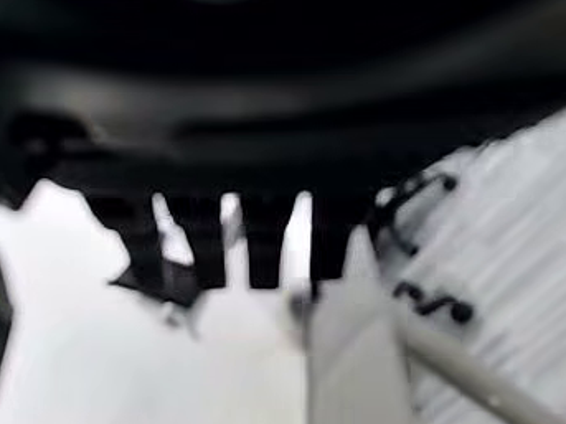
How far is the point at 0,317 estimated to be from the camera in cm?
8.0

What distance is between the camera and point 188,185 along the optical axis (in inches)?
3.35

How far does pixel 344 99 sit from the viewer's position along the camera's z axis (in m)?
0.06

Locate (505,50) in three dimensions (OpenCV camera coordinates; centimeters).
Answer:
(2.4, -1.7, 6.0)

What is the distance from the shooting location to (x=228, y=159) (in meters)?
0.07

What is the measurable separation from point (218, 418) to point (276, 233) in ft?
0.47

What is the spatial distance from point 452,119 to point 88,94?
4.3cm

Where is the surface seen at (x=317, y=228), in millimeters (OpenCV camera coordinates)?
(8, 4, 118)

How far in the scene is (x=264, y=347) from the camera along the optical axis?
0.21 metres

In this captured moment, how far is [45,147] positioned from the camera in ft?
0.25

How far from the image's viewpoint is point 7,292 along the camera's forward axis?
0.271ft

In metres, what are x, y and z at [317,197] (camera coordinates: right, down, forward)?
(0.006, -0.002, 0.090)

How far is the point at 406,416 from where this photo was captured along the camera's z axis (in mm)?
173

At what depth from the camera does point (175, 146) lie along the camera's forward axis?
7.4cm

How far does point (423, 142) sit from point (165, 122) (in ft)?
0.11

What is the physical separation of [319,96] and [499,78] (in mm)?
21
